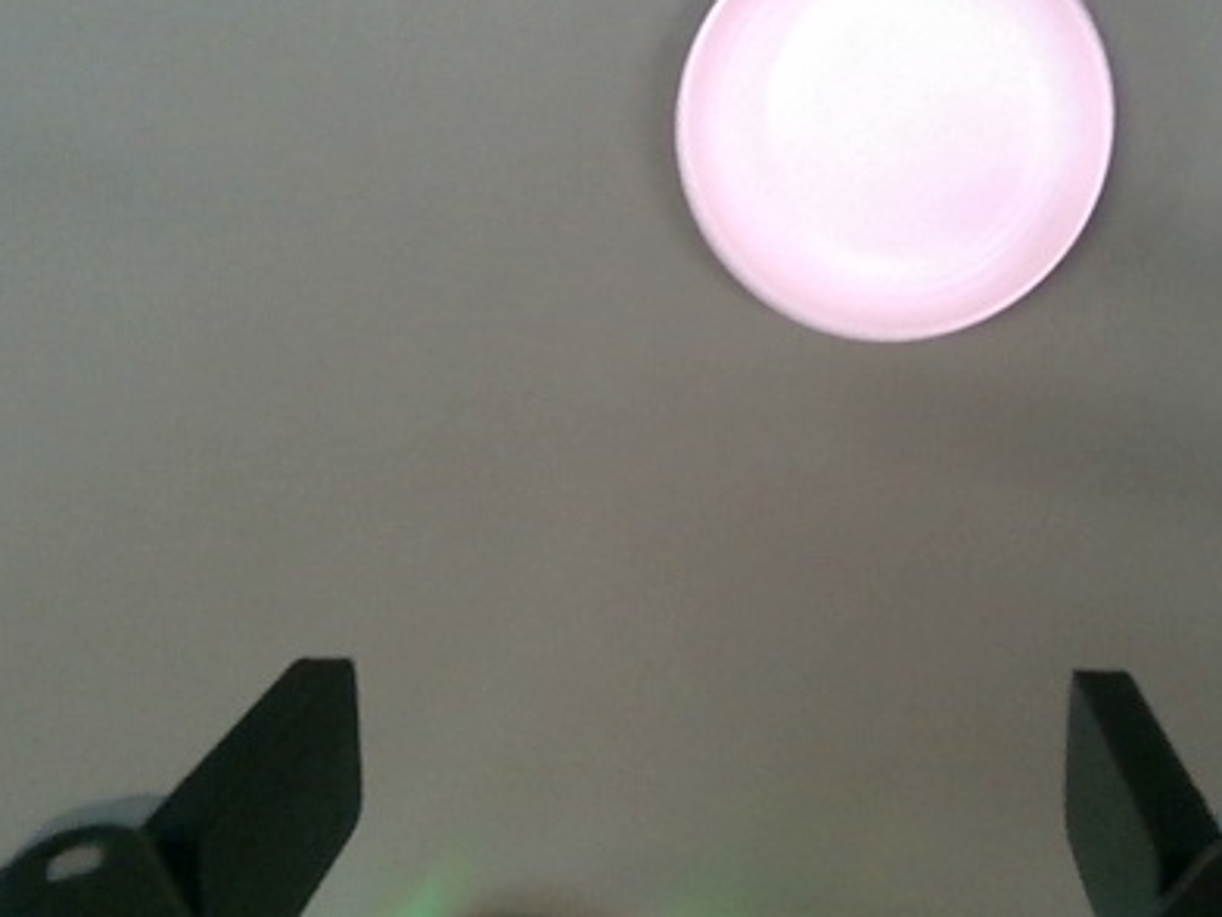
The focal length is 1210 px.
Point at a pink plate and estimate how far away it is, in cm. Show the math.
Position in the image: (893, 101)
Opposite edges: (679, 122), (1111, 122)
Size in the image = 1111 - 679 = 432 px
True size ~ 20.0 cm
Distance from the camera = focal length * true size / size in the image = 1210 * 20.0 / 432 = 56.0 cm
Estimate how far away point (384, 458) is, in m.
0.623
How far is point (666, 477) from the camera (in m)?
0.622
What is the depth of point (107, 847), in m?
0.106
